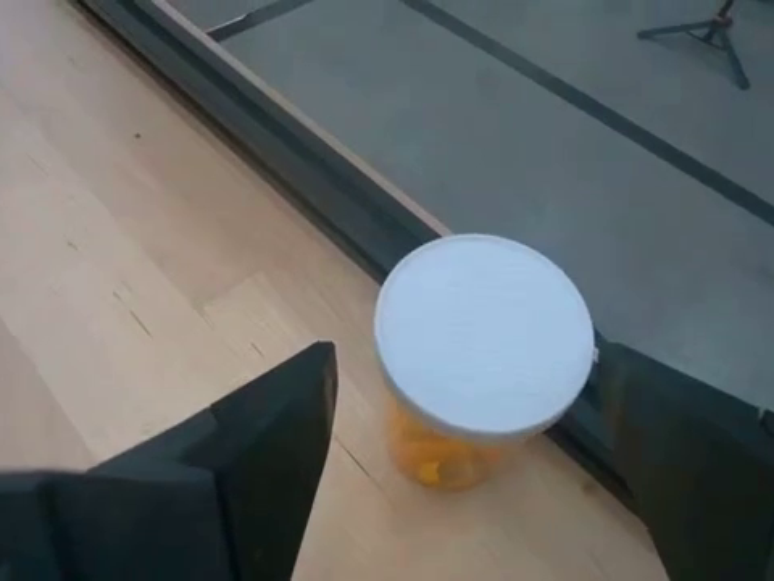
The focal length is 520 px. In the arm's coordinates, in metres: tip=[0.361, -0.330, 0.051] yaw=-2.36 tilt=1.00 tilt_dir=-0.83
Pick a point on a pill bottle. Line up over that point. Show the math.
Pill bottle: at (479, 365)
Spot straight below the gripper: (471, 374)
Error right in the picture ≈ -0.001 m
Error up in the picture ≈ -0.005 m
Picture right, in the arm's axes = (cos(yaw), sin(yaw)) = (cos(-2.36), sin(-2.36)) = (-0.710, -0.704)
Picture up, in the arm's axes = (-sin(yaw), cos(yaw)) = (0.704, -0.710)
Move = error right × picture right + error up × picture up = -0.001 × (-0.710, -0.704) + (-0.005) × (0.704, -0.710) = (-0.003, 0.004) m
New position = tip + move = (0.361, -0.330) + (-0.003, 0.004) = (0.358, -0.326) m
Length of the move = √((-0.003)² + 0.004²) = 0.005 m
Lined up already (within 0.02 m)? 0.005 < 0.02, so yes
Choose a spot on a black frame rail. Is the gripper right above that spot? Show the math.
Black frame rail: at (279, 154)
Spot straight below the gripper: (471, 374)
Error right in the picture ≈ -0.063 m
Error up in the picture ≈ 0.106 m
Picture right, in the arm's axes = (cos(yaw), sin(yaw)) = (cos(-2.36), sin(-2.36)) = (-0.710, -0.704)
Picture up, in the arm's axes = (-sin(yaw), cos(yaw)) = (0.704, -0.710)
Move = error right × picture right + error up × picture up = -0.063 × (-0.710, -0.704) + 0.106 × (0.704, -0.710) = (0.119, -0.031) m
New position = tip + move = (0.361, -0.330) + (0.119, -0.031) = (0.480, -0.361) m
Length of the move = √(0.119² + (-0.031)²) = 0.123 m
Lined up (within 0.02 m)? 0.123 ≥ 0.02, so no
